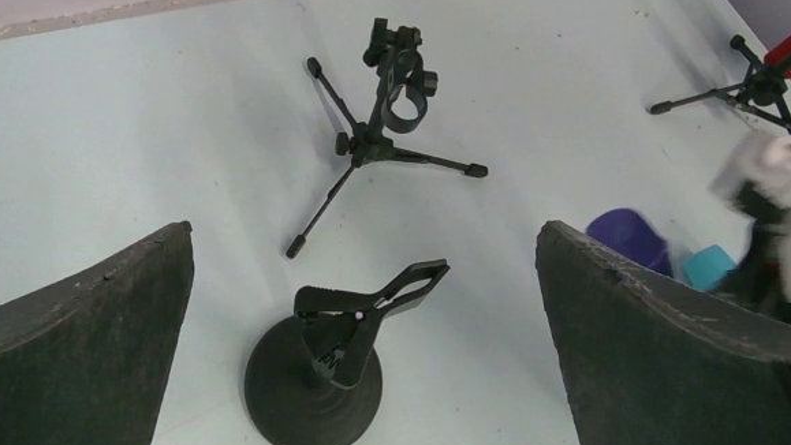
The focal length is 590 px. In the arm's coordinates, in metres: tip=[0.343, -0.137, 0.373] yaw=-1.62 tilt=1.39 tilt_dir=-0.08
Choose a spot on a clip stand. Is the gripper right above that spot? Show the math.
Clip stand: at (312, 397)
Where the gripper would land: (315, 352)
Offset right in the image: about 0.013 m
Offset up in the image: about 0.006 m, after correcting for the viewing angle (in raw pixels, the point is below the landing spot)
Image right, in the arm's axes = (cos(yaw), sin(yaw)) = (cos(-1.62), sin(-1.62)) = (-0.049, -0.999)
Image up, in the arm's axes = (-sin(yaw), cos(yaw)) = (0.999, -0.049)
Move = offset right * image right + offset up * image up = 0.013 * (-0.049, -0.999) + 0.006 * (0.999, -0.049) = (0.005, -0.013) m
Target = tip + move = (0.343, -0.137) + (0.005, -0.013) = (0.348, -0.150) m
Distance to move = sqrt(0.005^2 + (-0.013)^2) = 0.014 m
Lined up (within 0.02 m)? 0.014 < 0.02, so yes
